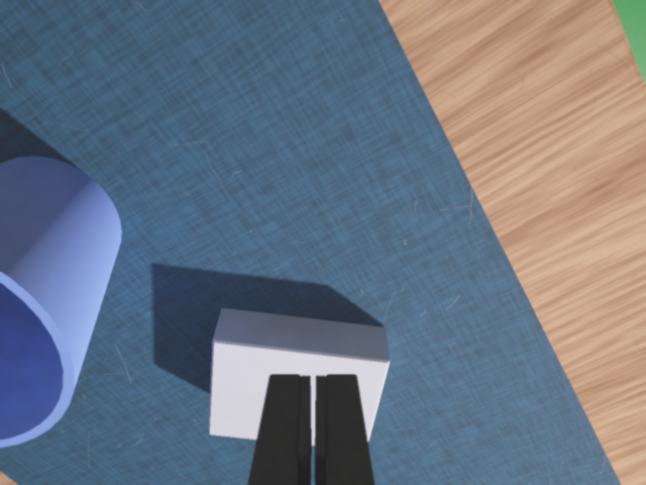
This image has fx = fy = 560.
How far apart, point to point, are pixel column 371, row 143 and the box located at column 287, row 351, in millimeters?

86

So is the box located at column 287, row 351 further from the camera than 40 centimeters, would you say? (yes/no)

no

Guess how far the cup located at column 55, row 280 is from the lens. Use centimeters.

15.3

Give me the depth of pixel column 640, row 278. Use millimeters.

226

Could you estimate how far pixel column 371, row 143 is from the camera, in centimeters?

19.8

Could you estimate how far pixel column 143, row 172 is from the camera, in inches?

8.1

